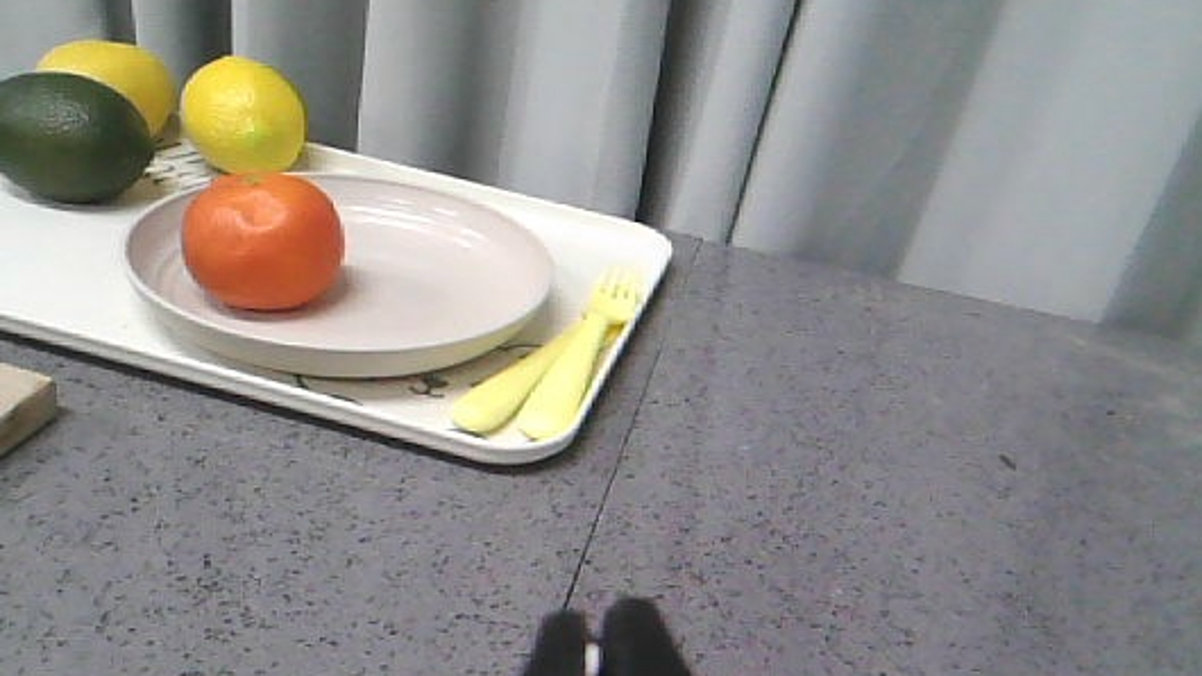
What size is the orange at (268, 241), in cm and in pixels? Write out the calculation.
Physical span ≈ 7.0 cm
Endpoints: (182, 241), (343, 241)
Span in the image = 343 - 182 = 161 px
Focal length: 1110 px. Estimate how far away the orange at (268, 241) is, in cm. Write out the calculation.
Depth = focal length × physical span / span in the image = 1110 × 7.0 / 161 = 48.3 cm
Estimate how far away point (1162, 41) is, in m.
0.575
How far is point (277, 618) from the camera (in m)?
0.354
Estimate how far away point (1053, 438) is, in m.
0.527
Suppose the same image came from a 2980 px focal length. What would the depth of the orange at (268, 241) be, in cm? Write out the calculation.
Depth = focal length × physical span / span in the image = 2980 × 7.0 / 161 = 129.6 cm
